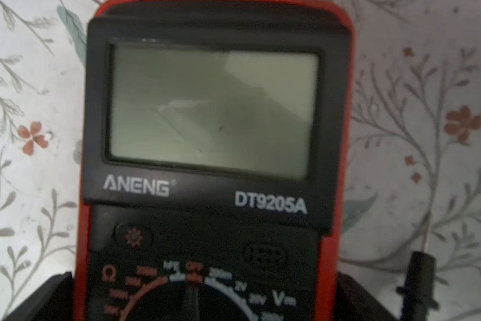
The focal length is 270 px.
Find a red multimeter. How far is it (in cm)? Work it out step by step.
Position in the image: (219, 75)
Edge pixels: (81, 183), (342, 197)
Size in pixels = √((342 − 81)² + (197 − 183)²) = 261 px
Actual size ≈ 7.5 cm
Depth = focal length × actual size / size in pixels = 270 × 7.5 / 261 = 7.8 cm
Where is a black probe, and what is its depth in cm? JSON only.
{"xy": [416, 290], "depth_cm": 9.8}
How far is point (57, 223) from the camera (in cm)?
12.0
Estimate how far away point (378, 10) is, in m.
0.106
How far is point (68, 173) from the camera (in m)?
0.119
